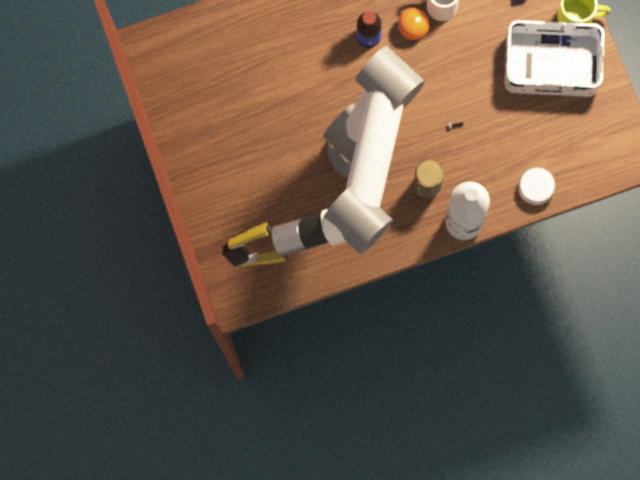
Q: the depth at the bottle located at 369,29? Give it in m.
A: 4.42 metres
Q: What's the distance to the can located at 536,186 from the camera position? Give it in m.
A: 4.43 metres
Q: Compute the depth difference, the spot at pixel 448,366 minus the spot at pixel 331,219. Give it in m.
A: 1.12 metres
Q: Assess if the spot at pixel 609,321 is at a larger distance from the camera than the spot at pixel 379,25. (Y/N)
A: Y
Q: Seen from the camera, which is farther off, the spot at pixel 529,47 or the spot at pixel 73,130?
A: The spot at pixel 73,130
Q: Distance of the block located at 235,254 from camera < 8 metres? (Y/N)
A: Y
Q: I want to know how far the can located at 536,186 is from the block located at 235,254. Give it in m.
A: 0.74 metres
